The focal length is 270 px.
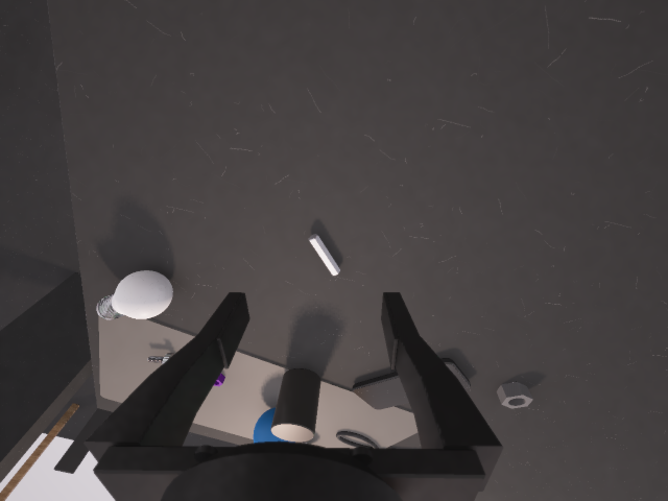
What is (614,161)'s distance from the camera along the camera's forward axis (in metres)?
0.18

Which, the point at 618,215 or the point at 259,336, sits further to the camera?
the point at 259,336

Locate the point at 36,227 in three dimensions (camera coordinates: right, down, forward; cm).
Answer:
(-151.0, -11.9, 137.4)

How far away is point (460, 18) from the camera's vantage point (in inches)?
5.82

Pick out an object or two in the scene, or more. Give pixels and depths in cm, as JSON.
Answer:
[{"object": "phone", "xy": [392, 390], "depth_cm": 36.6}, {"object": "bulb", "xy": [138, 296], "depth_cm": 24.7}, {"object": "cylinder", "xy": [296, 406], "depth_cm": 32.6}, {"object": "bolt", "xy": [160, 358], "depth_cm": 36.1}, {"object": "nut", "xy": [514, 392], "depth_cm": 34.2}]

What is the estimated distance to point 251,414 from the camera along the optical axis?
0.47 meters

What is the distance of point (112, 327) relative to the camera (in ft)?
1.13

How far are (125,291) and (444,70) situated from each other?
305 mm

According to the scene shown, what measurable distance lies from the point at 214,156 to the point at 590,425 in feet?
1.99

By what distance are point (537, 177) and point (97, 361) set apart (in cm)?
58.3

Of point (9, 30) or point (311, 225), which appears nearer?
point (311, 225)

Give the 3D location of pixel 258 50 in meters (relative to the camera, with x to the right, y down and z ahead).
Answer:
(-0.046, -0.120, 0.163)

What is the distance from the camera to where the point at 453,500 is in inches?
2.59

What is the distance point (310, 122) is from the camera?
7.29 inches

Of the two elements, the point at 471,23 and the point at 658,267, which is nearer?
the point at 471,23

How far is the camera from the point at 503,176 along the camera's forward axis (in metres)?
0.20

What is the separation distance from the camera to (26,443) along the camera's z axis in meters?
1.08

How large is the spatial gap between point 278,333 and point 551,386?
357mm
